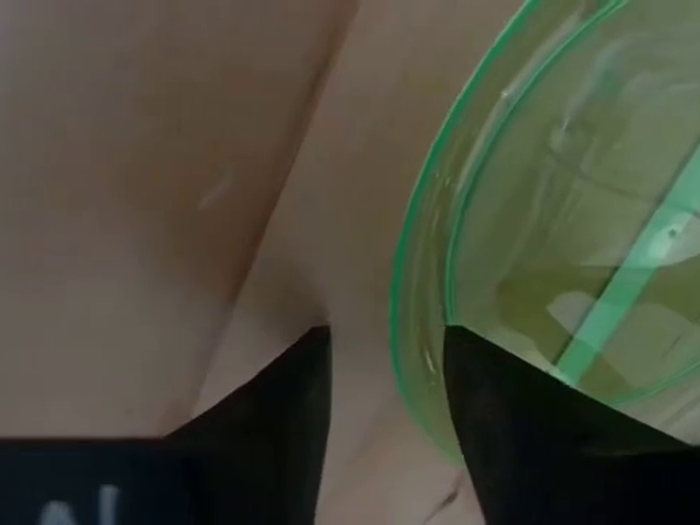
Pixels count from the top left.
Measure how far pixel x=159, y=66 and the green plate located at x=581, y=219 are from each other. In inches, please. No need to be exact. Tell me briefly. About 3 in, straight-line.
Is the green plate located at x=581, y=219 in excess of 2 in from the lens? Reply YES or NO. YES
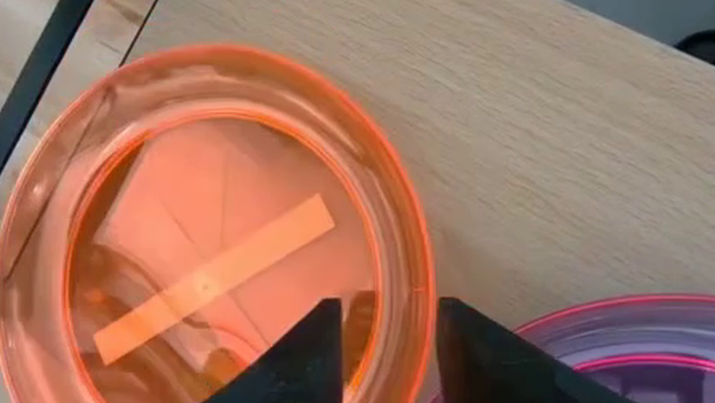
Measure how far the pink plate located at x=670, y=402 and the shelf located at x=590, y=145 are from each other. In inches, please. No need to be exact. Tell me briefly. About 3 in, straight-line.
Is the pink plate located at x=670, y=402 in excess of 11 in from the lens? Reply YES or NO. NO
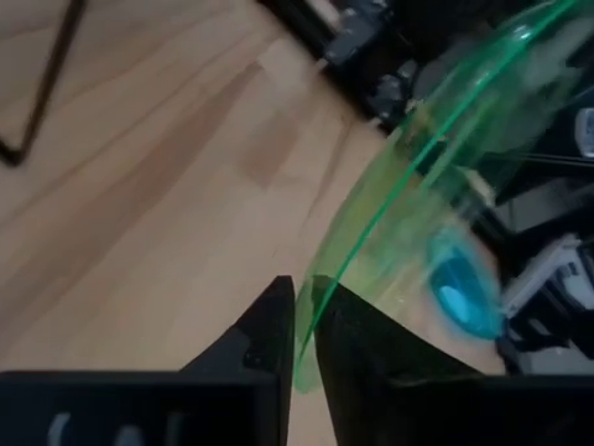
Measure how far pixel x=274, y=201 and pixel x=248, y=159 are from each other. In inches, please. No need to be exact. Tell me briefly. About 2 in, straight-line.
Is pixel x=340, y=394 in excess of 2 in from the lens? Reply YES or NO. YES
